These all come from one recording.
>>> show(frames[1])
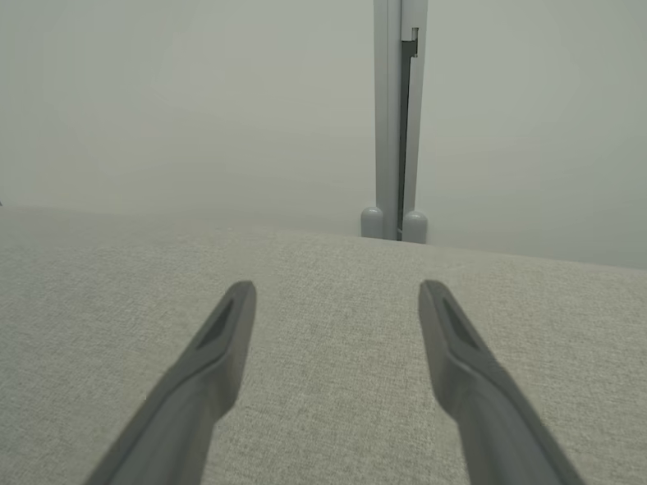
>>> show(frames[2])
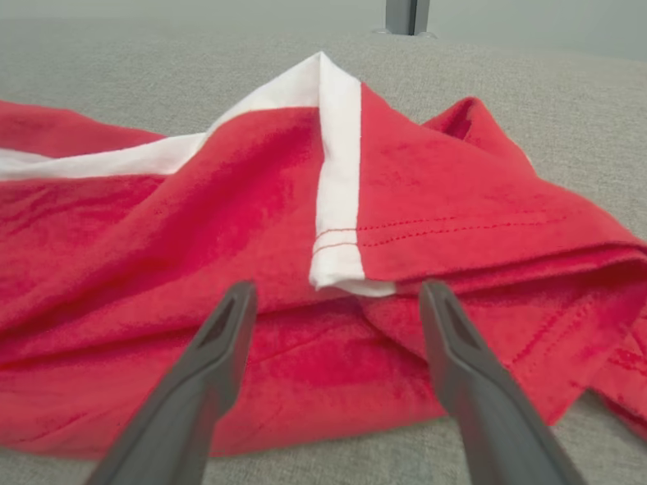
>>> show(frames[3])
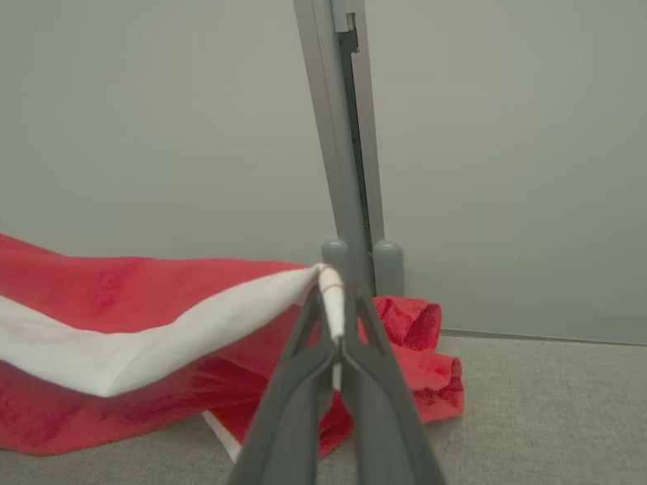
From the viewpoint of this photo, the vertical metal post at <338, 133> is 48.9cm away.
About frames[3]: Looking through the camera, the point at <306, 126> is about 49.3cm away.
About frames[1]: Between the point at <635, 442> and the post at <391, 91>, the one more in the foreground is the point at <635, 442>.
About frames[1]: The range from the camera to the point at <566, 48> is 48.5cm.
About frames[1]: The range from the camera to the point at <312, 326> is 25.5cm.
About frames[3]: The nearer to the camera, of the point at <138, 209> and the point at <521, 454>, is the point at <521, 454>.
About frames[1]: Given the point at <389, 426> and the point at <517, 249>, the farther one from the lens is the point at <517, 249>.
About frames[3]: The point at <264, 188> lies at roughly 56.3cm from the camera.
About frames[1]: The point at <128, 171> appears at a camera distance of 82.8cm.
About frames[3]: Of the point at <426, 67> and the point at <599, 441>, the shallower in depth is the point at <599, 441>.
